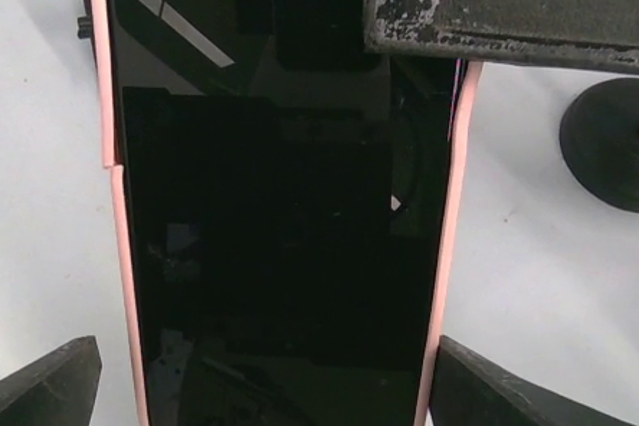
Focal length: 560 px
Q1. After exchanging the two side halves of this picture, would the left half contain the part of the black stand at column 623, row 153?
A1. yes

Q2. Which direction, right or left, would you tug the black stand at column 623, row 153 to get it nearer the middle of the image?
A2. left

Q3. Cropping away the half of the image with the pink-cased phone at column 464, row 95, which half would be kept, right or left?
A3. left

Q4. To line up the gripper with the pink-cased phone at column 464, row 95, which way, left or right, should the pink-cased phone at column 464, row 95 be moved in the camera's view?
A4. left

